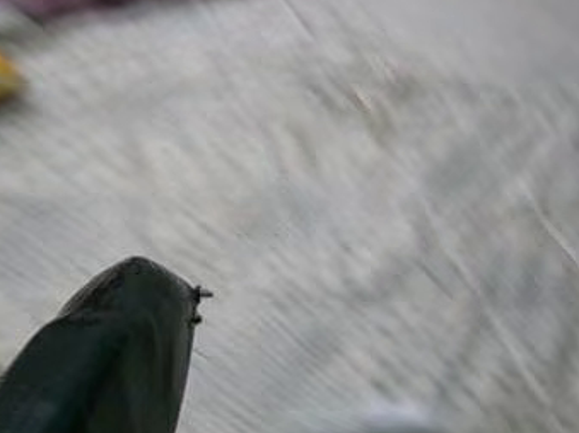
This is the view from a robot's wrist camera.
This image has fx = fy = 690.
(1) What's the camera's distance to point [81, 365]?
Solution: 2.7 in.
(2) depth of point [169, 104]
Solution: 20.6 in.
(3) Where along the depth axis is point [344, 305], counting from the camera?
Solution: 14.7 in.
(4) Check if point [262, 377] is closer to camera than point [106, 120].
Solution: Yep.
